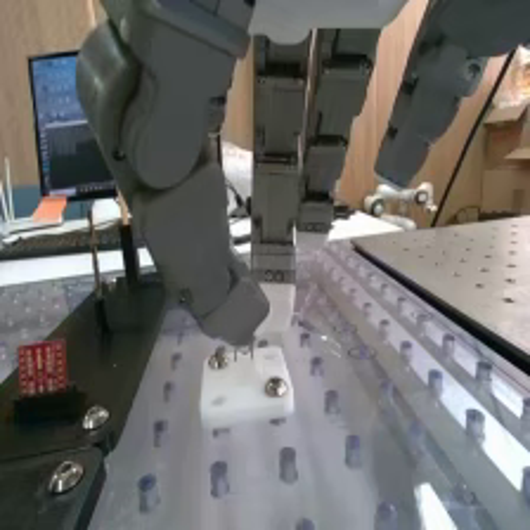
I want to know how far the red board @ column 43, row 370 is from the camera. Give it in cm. Somewhere near 14.0 cm.
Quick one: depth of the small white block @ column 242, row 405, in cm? About 13.2 cm.
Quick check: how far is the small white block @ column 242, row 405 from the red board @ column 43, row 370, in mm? Around 88 mm, point to point.
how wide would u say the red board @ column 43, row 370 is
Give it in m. I'd say 0.019 m.
